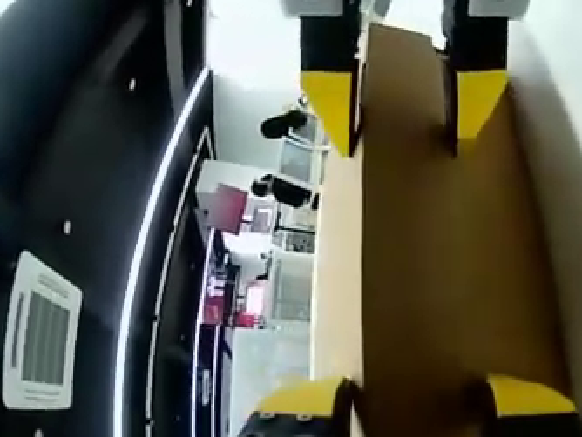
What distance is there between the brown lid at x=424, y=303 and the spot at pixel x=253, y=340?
1.12 m
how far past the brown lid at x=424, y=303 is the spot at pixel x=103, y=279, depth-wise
3.28 m
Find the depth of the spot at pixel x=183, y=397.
5.11 m
